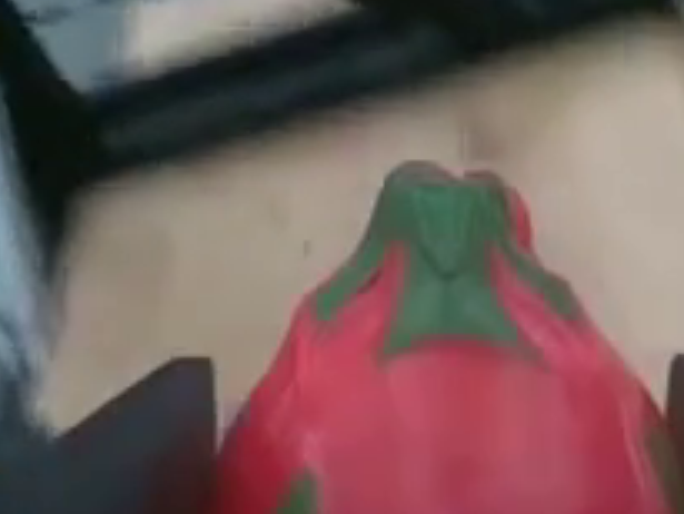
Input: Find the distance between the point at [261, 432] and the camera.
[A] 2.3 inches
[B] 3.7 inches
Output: [B] 3.7 inches
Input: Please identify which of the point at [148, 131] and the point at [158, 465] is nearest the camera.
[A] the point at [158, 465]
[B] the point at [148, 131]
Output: [A] the point at [158, 465]
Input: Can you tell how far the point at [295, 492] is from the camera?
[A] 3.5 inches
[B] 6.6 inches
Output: [A] 3.5 inches
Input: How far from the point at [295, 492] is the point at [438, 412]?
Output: 0.5 inches
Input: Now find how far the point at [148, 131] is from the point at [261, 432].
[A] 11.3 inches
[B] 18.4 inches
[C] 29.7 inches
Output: [B] 18.4 inches
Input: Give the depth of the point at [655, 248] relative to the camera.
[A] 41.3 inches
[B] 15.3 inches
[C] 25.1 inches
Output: [B] 15.3 inches
